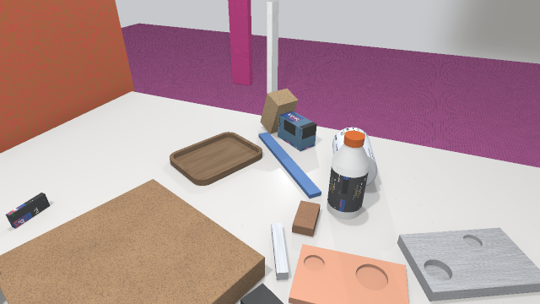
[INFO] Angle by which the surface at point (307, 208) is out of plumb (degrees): 90
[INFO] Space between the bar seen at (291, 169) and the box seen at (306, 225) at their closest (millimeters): 29
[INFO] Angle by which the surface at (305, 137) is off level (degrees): 90
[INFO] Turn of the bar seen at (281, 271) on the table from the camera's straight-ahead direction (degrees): 4
